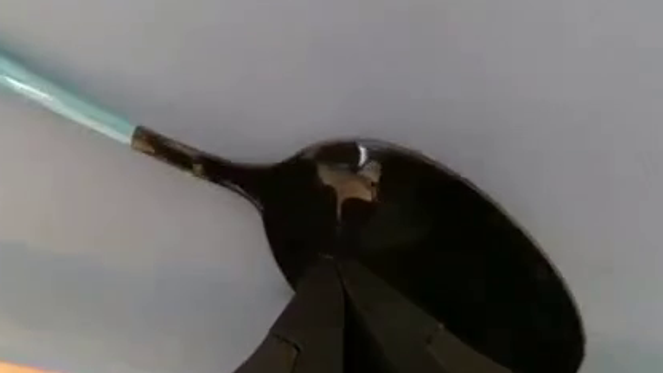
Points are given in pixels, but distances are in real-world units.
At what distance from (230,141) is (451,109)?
51 millimetres

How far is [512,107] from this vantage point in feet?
0.37

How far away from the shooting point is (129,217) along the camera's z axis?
13.1cm

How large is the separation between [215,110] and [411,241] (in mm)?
56

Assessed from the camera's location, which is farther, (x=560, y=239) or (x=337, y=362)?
(x=560, y=239)

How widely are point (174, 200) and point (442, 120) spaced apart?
2.66 inches

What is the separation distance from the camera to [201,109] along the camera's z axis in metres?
0.12

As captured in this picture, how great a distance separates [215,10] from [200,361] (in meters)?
0.09

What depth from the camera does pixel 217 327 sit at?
0.14 meters

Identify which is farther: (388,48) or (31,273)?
(31,273)

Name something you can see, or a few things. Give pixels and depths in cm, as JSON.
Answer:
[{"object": "spoon", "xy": [442, 255], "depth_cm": 12.4}]

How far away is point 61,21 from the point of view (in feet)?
0.38

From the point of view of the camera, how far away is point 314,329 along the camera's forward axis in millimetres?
74

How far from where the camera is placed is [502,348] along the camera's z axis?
0.408 ft

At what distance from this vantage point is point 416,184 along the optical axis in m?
0.12

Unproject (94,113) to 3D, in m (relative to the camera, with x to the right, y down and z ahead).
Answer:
(-0.058, -0.018, 0.123)

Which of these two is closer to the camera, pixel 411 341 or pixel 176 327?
pixel 411 341

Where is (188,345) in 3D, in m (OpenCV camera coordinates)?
(-0.040, 0.044, 0.138)
